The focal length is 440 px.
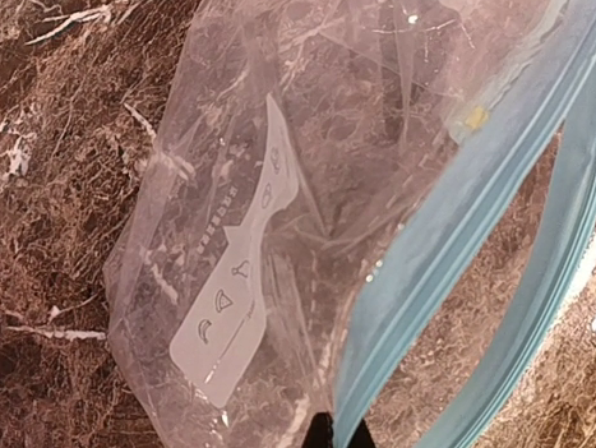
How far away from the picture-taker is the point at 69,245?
0.831ft

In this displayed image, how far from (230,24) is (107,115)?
98mm

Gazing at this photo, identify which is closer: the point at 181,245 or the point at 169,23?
the point at 181,245

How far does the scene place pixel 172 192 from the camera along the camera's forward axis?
0.245 m

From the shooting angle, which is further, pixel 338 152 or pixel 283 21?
pixel 283 21

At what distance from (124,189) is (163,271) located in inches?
2.24

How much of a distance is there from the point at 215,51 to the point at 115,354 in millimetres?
193

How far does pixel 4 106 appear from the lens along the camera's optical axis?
0.902ft

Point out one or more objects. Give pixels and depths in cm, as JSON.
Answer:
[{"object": "zip-top bag", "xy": [314, 144], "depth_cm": 22.4}]

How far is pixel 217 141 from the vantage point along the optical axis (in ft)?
0.792

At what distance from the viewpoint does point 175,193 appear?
24.4 centimetres

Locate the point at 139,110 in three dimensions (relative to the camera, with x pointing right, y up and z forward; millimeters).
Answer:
(-100, 70, 257)

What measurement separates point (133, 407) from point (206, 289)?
9.1cm

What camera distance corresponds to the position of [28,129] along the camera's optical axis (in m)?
0.269

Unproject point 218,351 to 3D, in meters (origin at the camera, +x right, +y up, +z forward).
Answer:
(-0.043, -0.069, 0.228)

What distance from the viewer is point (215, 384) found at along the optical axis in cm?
22.7

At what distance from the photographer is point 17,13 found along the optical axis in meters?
0.286

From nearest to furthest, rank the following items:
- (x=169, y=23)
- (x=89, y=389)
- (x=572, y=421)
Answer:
(x=572, y=421)
(x=89, y=389)
(x=169, y=23)
